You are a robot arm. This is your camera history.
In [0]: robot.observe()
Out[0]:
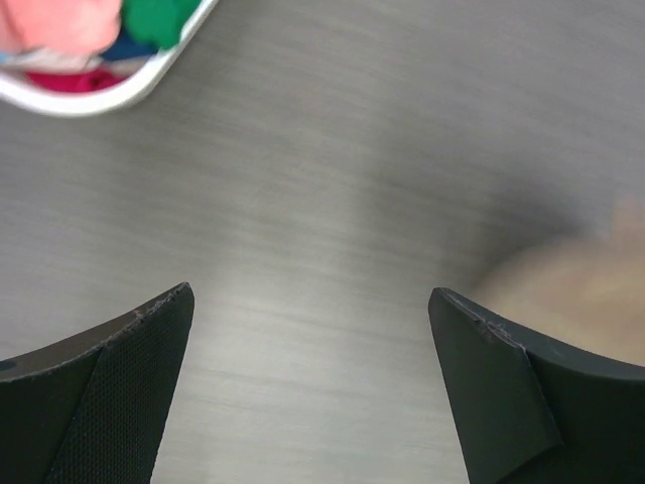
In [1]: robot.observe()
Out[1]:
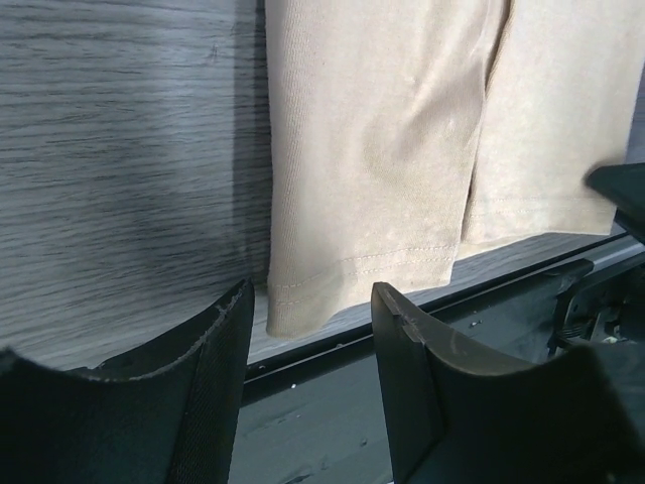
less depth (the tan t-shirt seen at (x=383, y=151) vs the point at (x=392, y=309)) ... The point at (x=392, y=309)
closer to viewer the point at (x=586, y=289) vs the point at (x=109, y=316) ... The point at (x=109, y=316)
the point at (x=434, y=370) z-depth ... 7 cm
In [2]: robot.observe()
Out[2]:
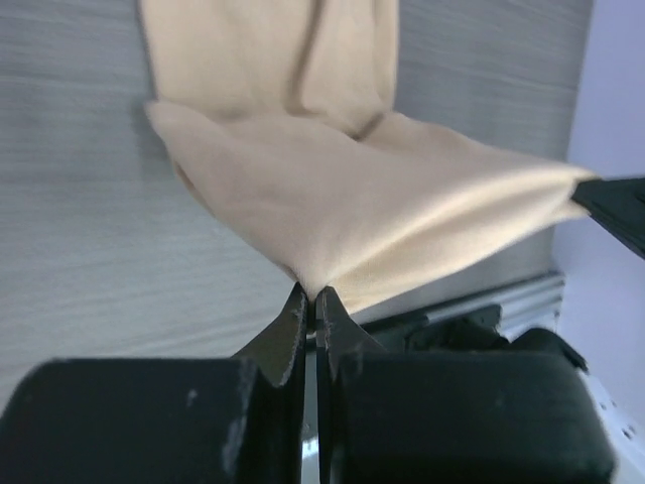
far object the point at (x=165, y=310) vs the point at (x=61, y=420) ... The point at (x=165, y=310)
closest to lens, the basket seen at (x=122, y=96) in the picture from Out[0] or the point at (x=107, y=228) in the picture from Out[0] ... The basket seen at (x=122, y=96) in the picture from Out[0]
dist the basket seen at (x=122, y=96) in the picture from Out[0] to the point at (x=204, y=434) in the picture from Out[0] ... 30 cm
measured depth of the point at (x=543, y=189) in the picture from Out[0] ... 44 cm
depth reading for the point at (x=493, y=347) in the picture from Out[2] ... 49 cm
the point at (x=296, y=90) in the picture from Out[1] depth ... 13 cm
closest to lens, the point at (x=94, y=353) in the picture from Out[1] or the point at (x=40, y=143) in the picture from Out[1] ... The point at (x=40, y=143) in the picture from Out[1]
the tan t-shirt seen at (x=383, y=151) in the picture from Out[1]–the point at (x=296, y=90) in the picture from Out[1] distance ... 5 cm
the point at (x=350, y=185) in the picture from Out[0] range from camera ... 39 cm
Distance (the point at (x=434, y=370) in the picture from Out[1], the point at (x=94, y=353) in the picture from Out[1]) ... 11 cm
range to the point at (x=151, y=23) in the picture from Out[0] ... 26 cm
